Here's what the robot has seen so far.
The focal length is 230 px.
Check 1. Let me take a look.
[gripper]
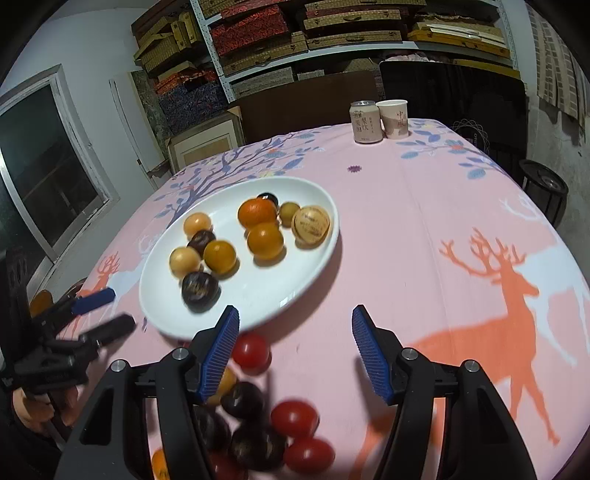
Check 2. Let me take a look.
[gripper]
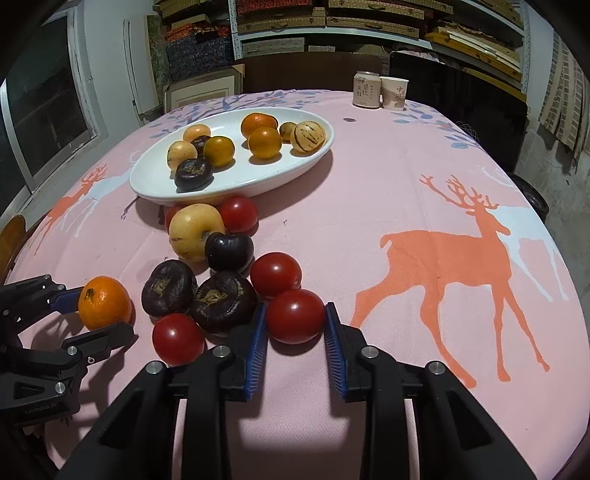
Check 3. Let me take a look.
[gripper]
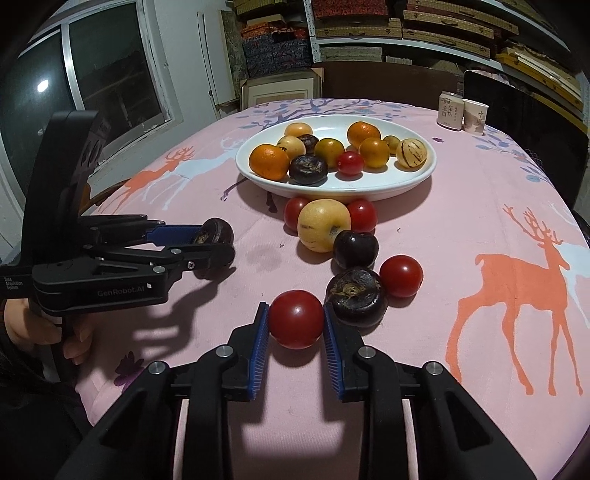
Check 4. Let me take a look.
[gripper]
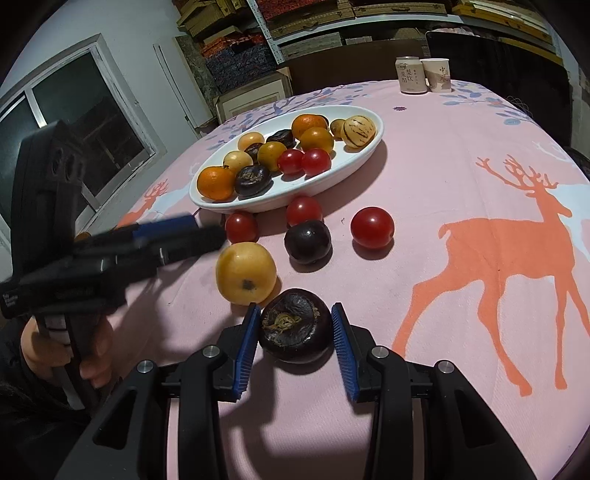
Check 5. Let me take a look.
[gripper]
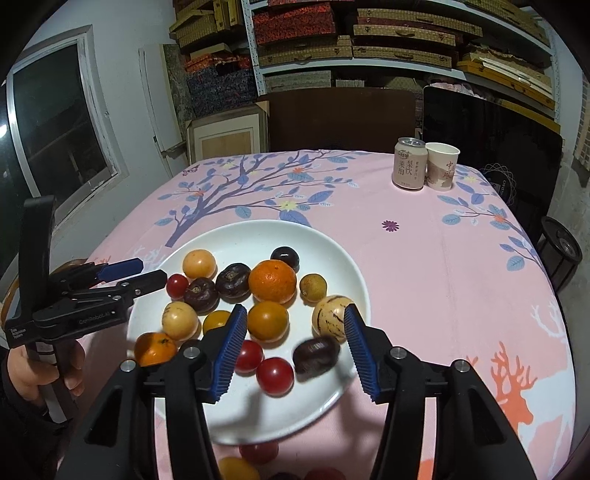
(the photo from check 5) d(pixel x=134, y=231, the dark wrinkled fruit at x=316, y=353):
44.7 centimeters
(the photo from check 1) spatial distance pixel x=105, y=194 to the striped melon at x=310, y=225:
153.8 centimeters
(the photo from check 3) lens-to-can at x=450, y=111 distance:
35.6 centimeters
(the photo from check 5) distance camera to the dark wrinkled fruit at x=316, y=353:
15.7 centimeters
